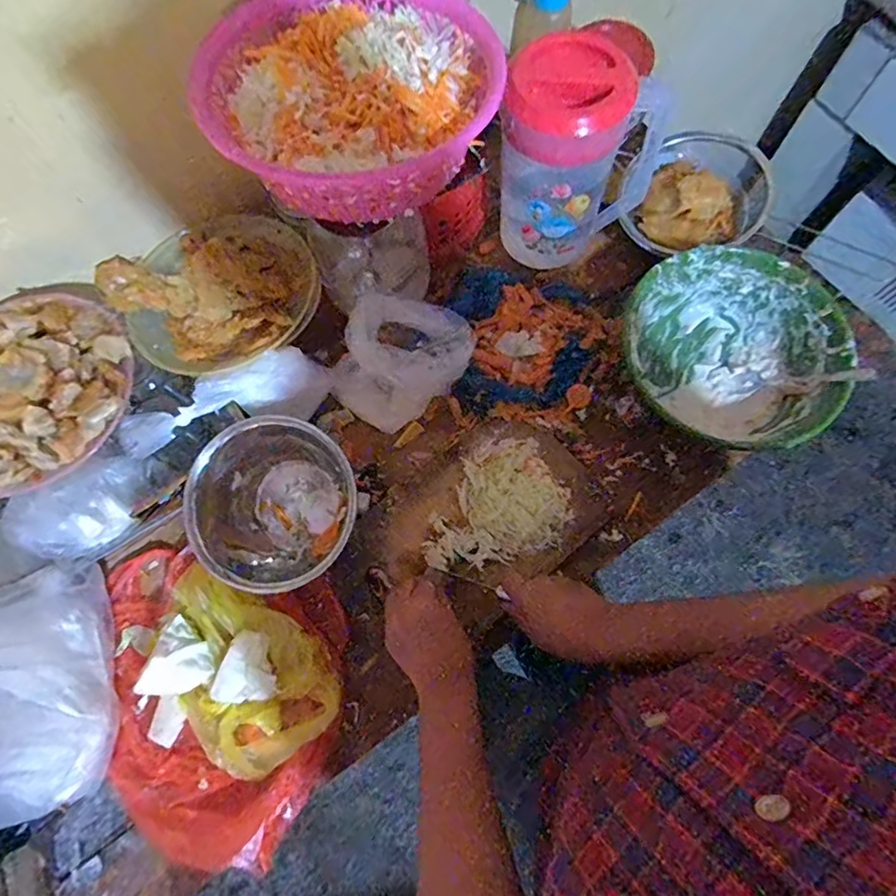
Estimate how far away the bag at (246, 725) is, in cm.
55.4
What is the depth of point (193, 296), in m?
0.580
